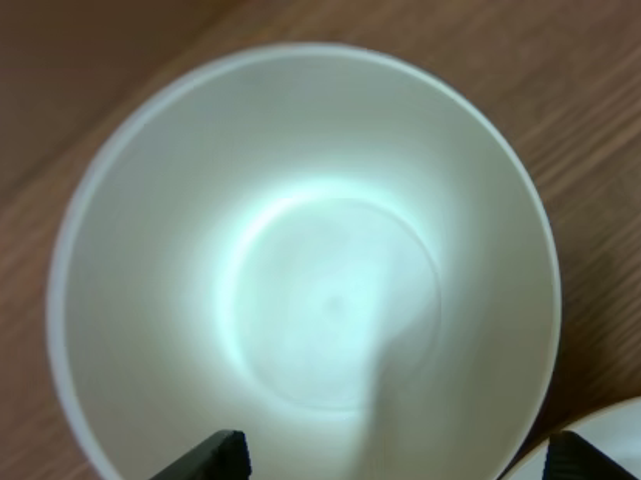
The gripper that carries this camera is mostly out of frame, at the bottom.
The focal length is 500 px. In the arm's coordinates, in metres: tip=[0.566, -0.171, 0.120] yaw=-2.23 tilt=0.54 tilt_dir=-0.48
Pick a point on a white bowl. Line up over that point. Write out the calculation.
White bowl: at (304, 296)
Going straight down, the gripper lands at: (418, 387)
Offset right in the picture ≈ -0.051 m
Offset up in the picture ≈ 0.039 m
Picture right, in the arm's axes = (cos(yaw), sin(yaw)) = (cos(-2.23), sin(-2.23)) = (-0.612, -0.790)
Picture up, in the arm's axes = (-sin(yaw), cos(yaw)) = (0.790, -0.612)
Move = offset right × picture right + offset up × picture up = -0.051 × (-0.612, -0.790) + 0.039 × (0.790, -0.612) = (0.062, 0.016) m
New position = tip + move = (0.566, -0.171) + (0.062, 0.016) = (0.628, -0.155) m
Length of the move = √(0.062² + 0.016²) = 0.064 m
Lined up before moving (within 0.02 m)? 0.064 ≥ 0.02, so no
